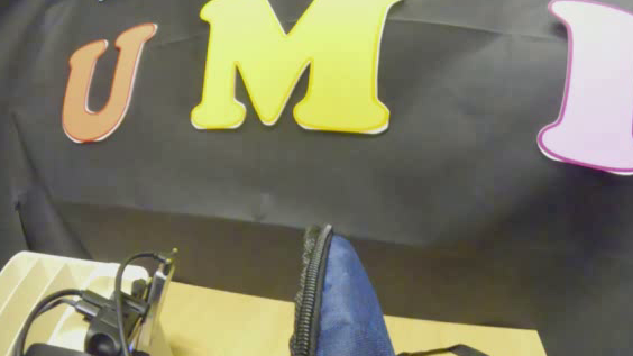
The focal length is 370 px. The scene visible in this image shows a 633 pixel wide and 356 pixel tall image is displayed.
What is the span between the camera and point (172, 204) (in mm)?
741

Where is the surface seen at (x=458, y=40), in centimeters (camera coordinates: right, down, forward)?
(19.0, -25.3, 50.7)

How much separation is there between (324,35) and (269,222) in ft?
1.259

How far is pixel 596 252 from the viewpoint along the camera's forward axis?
49.2cm

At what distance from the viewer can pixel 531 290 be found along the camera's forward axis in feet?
1.825

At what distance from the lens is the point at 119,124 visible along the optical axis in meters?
0.723

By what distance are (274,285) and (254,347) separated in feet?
0.541

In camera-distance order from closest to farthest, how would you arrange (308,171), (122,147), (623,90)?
1. (623,90)
2. (308,171)
3. (122,147)

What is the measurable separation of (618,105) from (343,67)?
42.3 cm

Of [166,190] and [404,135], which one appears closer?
[404,135]

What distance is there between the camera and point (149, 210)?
753 mm

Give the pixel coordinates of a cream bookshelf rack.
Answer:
(12, 307)

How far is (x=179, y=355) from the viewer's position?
55.0 cm

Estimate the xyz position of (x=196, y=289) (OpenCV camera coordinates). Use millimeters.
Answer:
(-280, 261, 782)

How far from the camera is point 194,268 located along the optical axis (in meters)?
0.767

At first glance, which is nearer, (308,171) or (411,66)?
(411,66)

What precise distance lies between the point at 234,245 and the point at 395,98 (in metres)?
0.424

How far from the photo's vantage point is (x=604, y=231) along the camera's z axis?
479 mm
